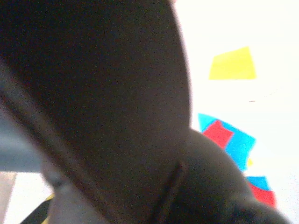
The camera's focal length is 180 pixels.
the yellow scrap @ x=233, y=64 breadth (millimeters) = 56
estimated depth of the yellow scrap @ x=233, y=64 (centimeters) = 25.6
